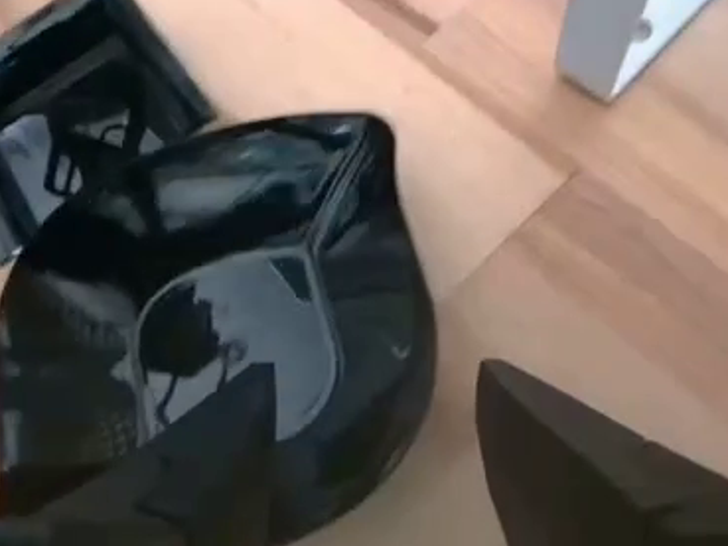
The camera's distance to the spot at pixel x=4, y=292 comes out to 129 millimeters.
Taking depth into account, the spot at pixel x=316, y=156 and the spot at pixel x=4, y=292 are 71 millimeters apart.
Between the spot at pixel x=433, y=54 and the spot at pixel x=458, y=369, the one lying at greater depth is the spot at pixel x=433, y=54.
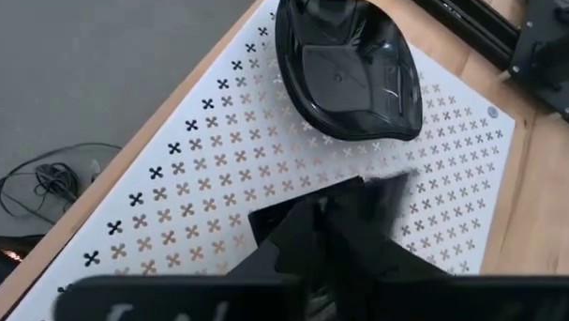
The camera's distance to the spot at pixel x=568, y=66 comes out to 425 millimeters.
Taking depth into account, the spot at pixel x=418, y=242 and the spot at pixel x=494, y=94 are 387 millimeters apart.
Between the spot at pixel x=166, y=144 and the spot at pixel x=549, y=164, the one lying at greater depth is the spot at pixel x=549, y=164.
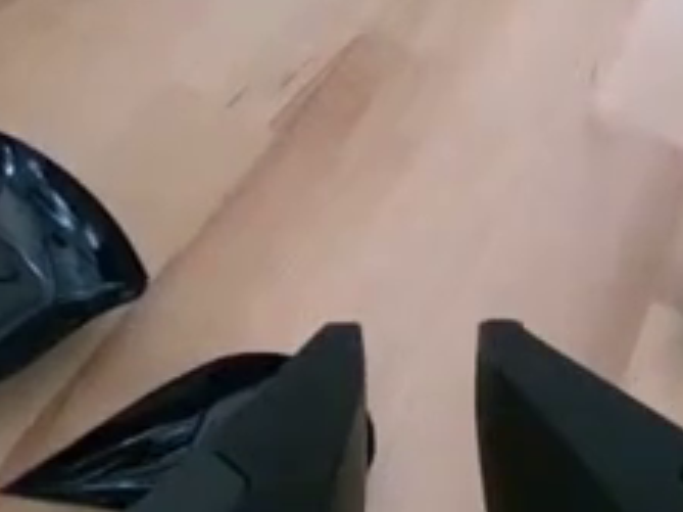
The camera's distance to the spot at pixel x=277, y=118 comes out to 357 millimeters.
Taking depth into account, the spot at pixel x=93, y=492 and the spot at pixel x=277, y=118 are 162 millimeters apart.
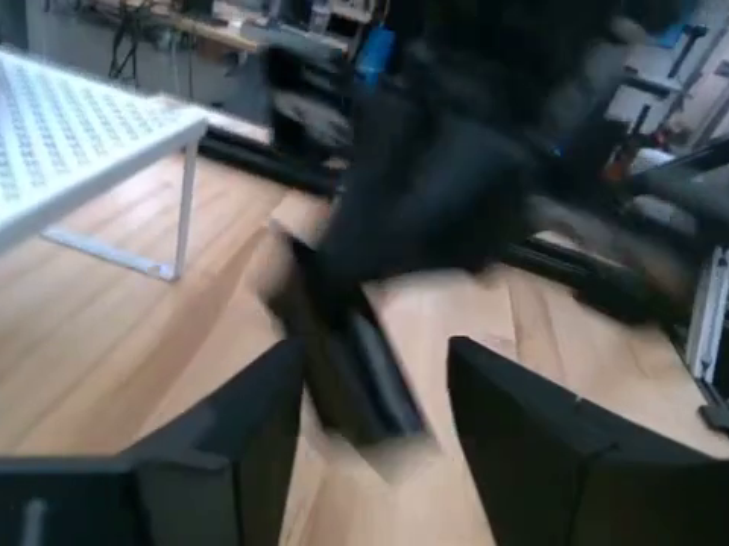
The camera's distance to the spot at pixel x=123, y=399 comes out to 293 millimeters.
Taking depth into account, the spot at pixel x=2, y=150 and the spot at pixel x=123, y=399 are 156 millimeters apart.
